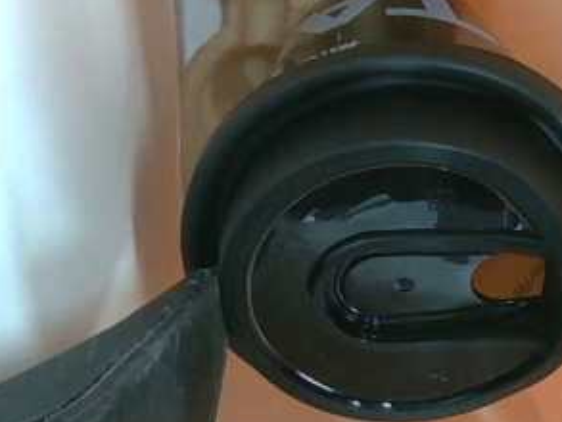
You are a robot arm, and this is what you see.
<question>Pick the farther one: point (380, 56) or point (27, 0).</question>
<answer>point (27, 0)</answer>
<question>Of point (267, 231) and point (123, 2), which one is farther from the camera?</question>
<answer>point (123, 2)</answer>
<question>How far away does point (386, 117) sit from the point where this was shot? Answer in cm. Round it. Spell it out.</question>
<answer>thirteen centimetres</answer>
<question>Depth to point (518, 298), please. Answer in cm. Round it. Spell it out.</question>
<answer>fourteen centimetres</answer>
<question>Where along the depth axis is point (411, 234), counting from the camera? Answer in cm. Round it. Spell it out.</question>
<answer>thirteen centimetres</answer>
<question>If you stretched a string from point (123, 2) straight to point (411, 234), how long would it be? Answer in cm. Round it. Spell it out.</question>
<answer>nine centimetres</answer>
